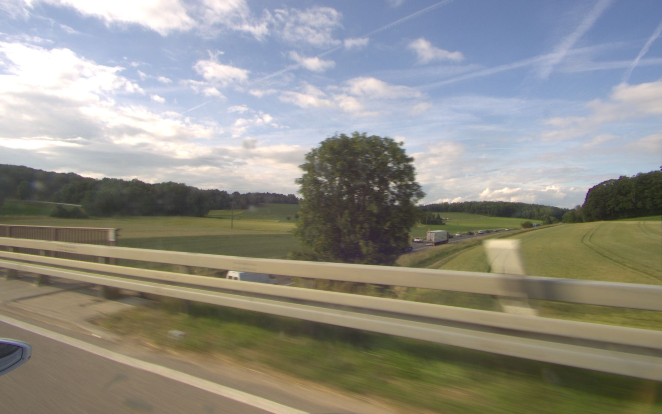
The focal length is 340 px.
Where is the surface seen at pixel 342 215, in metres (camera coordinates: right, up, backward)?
(0.80, -0.15, -23.92)

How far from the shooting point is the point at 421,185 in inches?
1001

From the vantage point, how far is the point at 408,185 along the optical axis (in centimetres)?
2425

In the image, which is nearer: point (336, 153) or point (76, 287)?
point (76, 287)

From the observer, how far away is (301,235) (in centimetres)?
2349

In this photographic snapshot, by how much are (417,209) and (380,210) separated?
2662mm

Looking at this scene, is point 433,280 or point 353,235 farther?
point 433,280

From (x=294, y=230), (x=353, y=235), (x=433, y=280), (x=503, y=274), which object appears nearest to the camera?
(x=353, y=235)

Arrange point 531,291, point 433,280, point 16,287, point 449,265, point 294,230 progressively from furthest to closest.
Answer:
point 449,265 > point 433,280 > point 531,291 > point 294,230 > point 16,287

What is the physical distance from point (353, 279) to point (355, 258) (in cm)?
149

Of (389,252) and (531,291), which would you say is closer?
(389,252)

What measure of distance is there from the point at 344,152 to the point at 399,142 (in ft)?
13.5

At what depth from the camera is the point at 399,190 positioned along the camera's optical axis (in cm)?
2754

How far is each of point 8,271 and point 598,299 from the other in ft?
116

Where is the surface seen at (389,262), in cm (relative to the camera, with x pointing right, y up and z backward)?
(390, -314, -2280)

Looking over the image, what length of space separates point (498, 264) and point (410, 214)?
3233 cm

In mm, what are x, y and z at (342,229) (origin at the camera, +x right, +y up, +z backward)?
(840, -1171, -24996)

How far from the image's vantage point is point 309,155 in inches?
999

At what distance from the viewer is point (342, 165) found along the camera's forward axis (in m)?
23.6

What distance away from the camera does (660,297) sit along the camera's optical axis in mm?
26844

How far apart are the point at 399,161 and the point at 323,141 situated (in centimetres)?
559

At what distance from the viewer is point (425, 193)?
25139mm

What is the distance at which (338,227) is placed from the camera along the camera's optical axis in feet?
82.1
